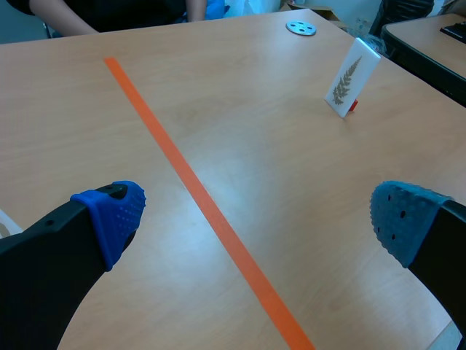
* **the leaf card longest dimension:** 10.5cm.
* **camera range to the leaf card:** 43.9cm.
